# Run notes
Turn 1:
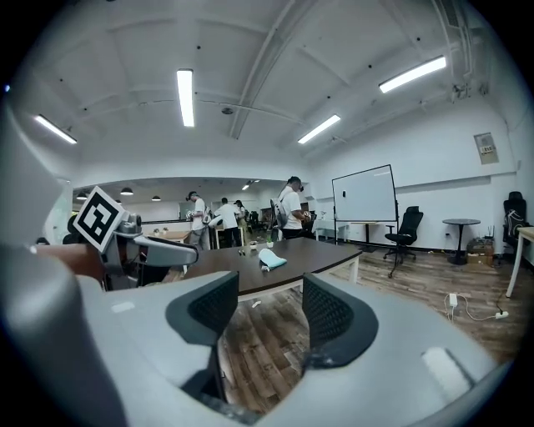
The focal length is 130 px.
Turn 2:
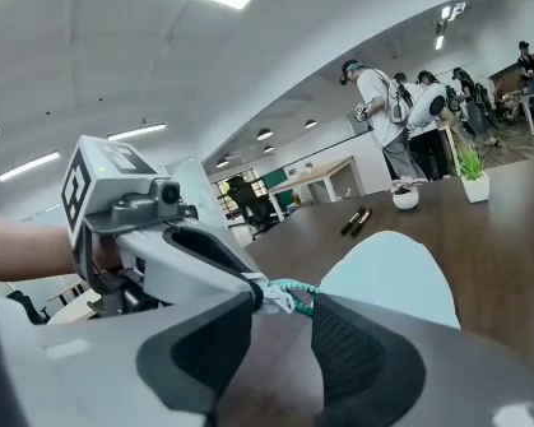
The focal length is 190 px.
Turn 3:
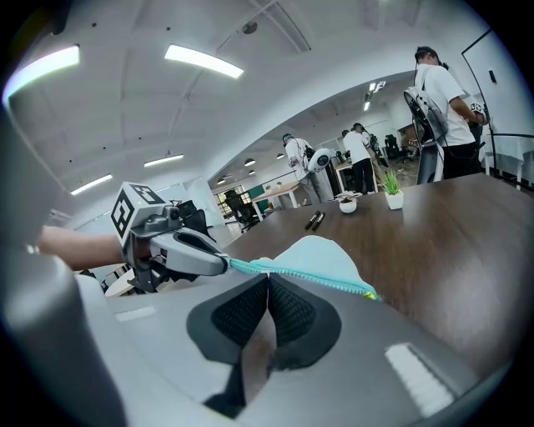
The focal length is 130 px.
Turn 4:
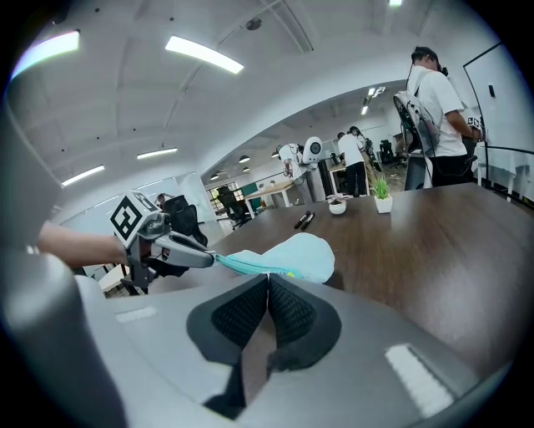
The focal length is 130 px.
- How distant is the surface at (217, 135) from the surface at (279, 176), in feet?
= 8.2
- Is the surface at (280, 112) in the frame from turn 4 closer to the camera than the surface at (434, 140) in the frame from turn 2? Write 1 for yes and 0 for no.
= 0
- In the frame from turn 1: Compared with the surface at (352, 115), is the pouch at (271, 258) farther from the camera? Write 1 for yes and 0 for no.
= 0
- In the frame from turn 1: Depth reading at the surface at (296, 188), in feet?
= 6.5
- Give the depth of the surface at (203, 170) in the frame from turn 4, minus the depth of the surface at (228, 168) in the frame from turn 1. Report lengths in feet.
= 4.0
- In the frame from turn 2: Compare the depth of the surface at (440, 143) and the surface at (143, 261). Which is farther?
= surface at (440, 143)
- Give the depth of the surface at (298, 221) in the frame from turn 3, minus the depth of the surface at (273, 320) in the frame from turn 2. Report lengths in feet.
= 0.9
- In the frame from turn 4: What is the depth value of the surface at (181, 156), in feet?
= 13.5
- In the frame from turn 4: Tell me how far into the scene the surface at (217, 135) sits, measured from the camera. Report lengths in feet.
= 11.4
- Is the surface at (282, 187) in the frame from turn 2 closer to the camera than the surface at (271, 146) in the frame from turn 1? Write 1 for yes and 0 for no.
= 1
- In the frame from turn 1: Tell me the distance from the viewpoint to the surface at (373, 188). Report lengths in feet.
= 5.7
